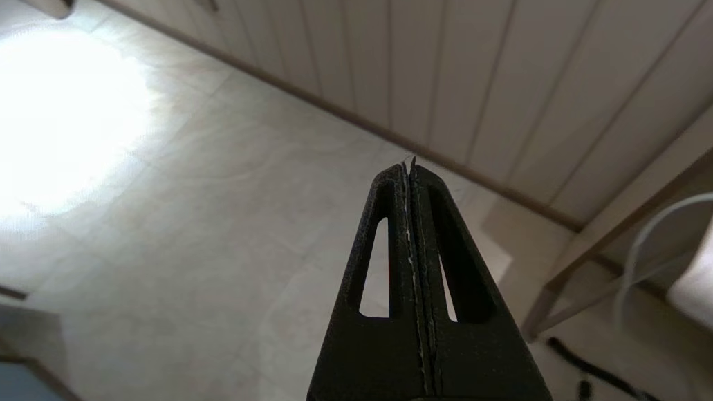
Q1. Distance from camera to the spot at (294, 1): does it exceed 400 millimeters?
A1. Yes

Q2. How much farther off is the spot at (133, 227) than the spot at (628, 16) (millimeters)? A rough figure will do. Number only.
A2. 658

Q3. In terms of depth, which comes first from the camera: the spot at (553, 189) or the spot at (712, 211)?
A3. spot at (712, 211)

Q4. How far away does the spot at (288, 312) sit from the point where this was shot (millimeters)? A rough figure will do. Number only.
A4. 1163

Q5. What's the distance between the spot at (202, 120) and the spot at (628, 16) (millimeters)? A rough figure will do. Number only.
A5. 1190

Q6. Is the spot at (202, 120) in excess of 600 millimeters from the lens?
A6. Yes

